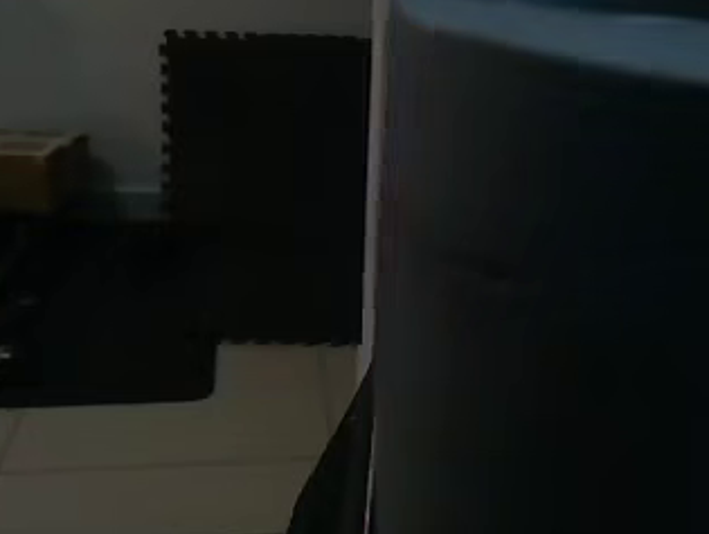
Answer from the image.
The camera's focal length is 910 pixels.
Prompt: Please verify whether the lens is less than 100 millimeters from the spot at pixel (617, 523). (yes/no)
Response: Yes

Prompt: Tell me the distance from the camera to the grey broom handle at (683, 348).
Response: Approximately 70 millimeters

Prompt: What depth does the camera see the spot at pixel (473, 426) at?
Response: Approximately 78 millimeters

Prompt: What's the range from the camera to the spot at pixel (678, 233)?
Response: Approximately 67 millimeters

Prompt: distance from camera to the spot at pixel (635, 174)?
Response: Approximately 66 millimeters

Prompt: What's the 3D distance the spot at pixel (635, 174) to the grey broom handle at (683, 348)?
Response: Approximately 14 millimeters

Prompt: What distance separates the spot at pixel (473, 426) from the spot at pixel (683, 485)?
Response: Approximately 17 millimeters

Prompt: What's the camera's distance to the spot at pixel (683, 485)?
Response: Approximately 74 millimeters

